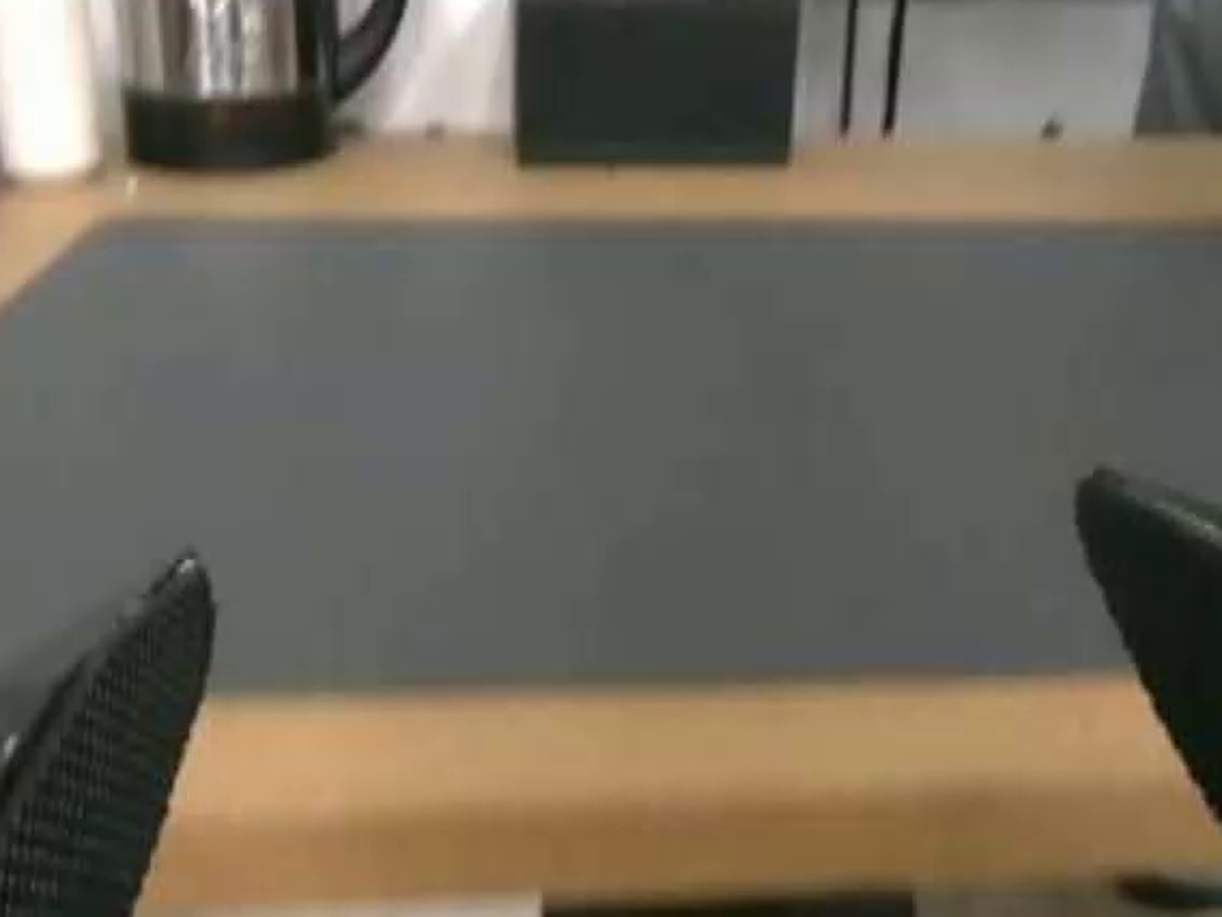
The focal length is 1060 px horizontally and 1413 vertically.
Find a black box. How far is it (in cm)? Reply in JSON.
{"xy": [633, 69], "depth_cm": 72.9}
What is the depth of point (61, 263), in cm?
53.8
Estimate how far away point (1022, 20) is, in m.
2.87
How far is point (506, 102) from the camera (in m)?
0.85
